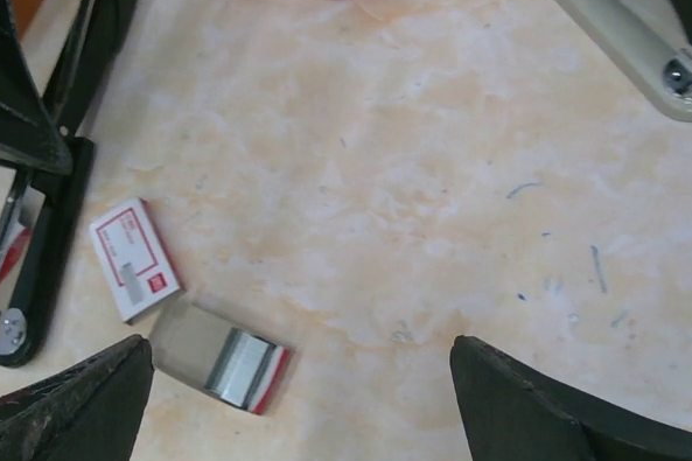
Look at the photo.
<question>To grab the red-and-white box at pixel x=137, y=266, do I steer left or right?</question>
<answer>Left.</answer>
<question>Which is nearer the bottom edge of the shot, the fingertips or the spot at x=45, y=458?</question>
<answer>The spot at x=45, y=458.</answer>
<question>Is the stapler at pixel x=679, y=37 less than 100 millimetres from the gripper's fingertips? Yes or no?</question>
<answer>No.</answer>
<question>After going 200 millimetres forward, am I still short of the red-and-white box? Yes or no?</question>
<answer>No.</answer>
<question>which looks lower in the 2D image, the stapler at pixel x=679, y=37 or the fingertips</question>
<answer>The fingertips.</answer>
